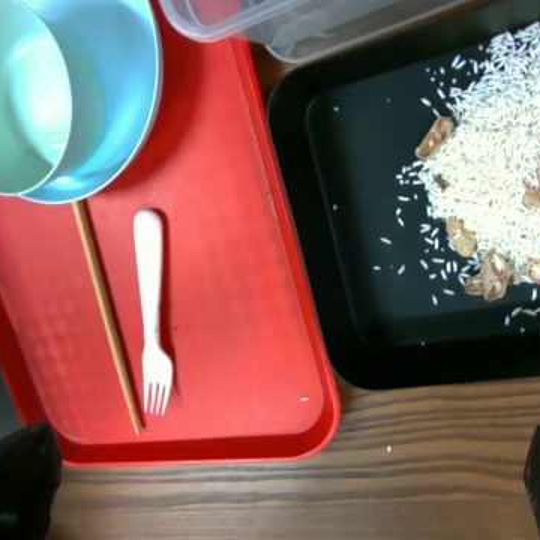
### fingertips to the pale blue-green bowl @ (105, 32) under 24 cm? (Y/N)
N

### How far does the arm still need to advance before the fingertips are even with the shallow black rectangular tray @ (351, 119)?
About 22.6 cm.

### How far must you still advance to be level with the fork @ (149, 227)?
25.3 cm more.

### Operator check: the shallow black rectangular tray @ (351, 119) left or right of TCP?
Easy: right.

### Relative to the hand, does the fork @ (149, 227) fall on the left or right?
left

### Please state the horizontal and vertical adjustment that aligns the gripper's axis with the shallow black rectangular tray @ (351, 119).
Go 3.3 cm to the right and 3.2 cm up.

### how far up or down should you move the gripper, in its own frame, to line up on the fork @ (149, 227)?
The TCP, moving up or down in the gripper's frame to center on the fork @ (149, 227), needs to go 4.5 cm down.

